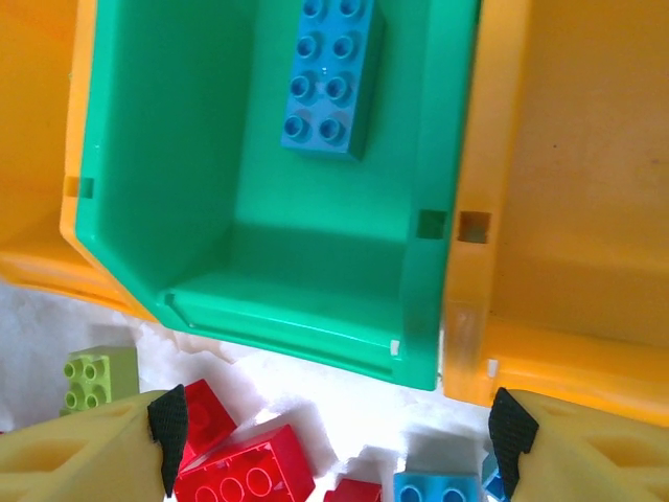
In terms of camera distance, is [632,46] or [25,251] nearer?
[632,46]

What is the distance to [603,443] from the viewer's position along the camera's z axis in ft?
0.228

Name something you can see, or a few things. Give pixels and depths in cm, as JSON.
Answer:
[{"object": "green bin", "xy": [158, 137], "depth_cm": 15.4}]

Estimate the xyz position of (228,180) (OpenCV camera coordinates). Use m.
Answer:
(-0.051, -0.036, 0.195)

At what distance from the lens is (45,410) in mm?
263

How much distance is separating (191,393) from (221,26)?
0.565 feet

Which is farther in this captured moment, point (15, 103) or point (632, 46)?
point (15, 103)

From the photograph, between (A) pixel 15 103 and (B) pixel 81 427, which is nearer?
(B) pixel 81 427

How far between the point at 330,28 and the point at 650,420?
172 millimetres

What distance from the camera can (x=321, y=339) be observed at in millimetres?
150

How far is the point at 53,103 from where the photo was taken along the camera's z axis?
0.231 metres

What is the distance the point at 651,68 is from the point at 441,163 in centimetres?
10.9

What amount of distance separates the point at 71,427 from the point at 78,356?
0.596 feet

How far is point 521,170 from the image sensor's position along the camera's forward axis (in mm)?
158

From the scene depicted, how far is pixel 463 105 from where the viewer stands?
0.094m

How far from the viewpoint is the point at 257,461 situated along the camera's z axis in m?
0.186

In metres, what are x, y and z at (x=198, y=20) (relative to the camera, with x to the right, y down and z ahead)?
(-0.055, -0.095, 0.164)

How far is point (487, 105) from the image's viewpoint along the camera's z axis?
0.091 metres
